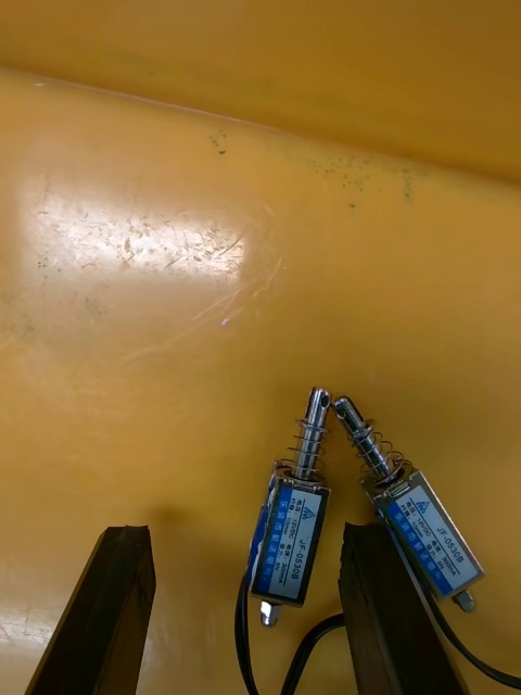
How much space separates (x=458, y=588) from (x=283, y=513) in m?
0.045

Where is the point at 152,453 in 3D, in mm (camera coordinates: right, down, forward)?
(-27, 32, 117)

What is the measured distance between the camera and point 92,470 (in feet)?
0.385

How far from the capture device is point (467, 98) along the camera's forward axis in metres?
0.090

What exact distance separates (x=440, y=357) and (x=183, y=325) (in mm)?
70

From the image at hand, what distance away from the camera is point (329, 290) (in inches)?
4.58

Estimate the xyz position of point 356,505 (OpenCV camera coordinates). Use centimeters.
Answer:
(2.9, 4.6, 11.6)

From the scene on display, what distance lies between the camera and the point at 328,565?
4.58 inches

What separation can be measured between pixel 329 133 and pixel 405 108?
0.071ft

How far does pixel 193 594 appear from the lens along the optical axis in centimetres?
11.7

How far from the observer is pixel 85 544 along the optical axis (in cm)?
11.7

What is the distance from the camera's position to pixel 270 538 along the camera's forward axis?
0.104 metres

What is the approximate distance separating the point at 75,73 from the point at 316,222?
0.075 meters

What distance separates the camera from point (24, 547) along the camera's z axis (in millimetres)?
118

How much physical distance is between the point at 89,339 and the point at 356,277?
0.075 metres

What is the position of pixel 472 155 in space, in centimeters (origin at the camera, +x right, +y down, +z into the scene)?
(5.7, -4.7, 10.9)

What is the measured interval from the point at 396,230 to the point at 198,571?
0.108m

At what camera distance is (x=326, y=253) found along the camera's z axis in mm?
116
